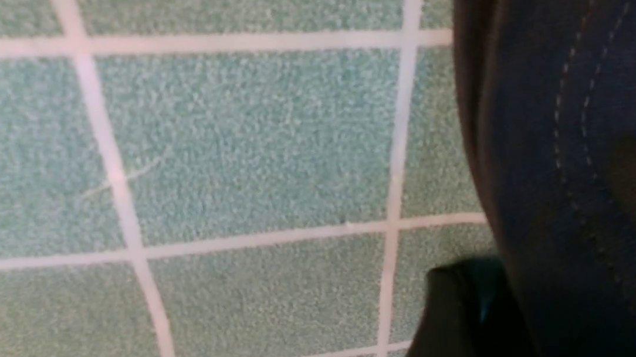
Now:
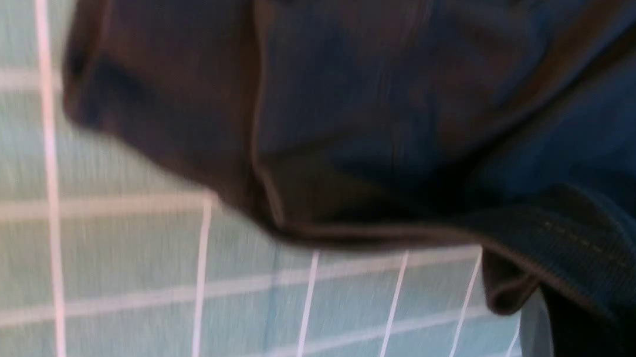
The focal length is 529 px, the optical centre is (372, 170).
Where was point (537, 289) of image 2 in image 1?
on the gripper
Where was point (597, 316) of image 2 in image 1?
on the gripper
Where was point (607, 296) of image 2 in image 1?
on the gripper
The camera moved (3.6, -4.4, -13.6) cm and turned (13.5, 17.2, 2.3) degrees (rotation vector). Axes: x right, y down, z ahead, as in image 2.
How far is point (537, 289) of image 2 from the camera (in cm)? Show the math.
Match in image 1: it moves with the camera, so can't triangulate
Depth by eye ≈ 10.3 cm
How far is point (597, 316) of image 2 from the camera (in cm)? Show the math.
Match in image 1: it moves with the camera, so can't triangulate
Depth by eye ≈ 9.3 cm
